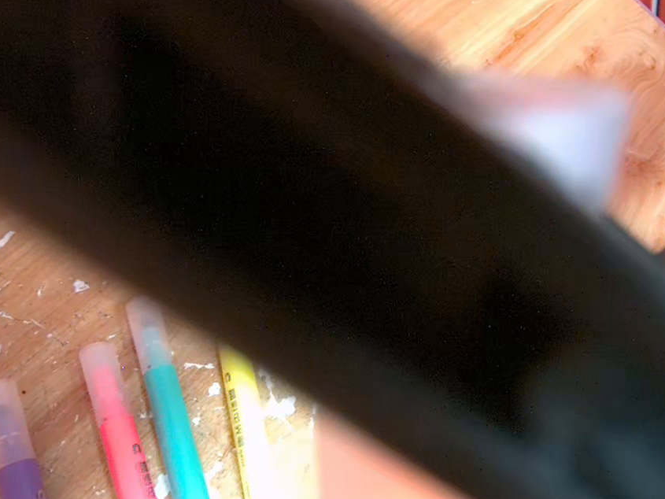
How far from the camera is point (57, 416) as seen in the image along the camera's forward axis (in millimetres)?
260

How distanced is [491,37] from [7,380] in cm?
39.3

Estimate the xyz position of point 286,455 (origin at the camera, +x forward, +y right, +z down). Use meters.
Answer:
(0.269, -0.022, 0.099)

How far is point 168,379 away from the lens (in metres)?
0.266

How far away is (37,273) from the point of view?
0.287m

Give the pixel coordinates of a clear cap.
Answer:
(559, 142)

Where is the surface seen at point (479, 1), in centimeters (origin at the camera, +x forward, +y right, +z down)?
(44.5, 12.4, -19.0)

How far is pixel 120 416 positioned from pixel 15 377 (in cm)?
5.4

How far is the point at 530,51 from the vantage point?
433 mm

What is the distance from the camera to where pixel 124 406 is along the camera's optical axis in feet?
0.846

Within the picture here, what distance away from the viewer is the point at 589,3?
0.476 m

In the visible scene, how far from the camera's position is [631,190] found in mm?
394

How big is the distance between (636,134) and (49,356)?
0.435 meters

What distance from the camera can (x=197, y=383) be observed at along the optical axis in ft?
0.910
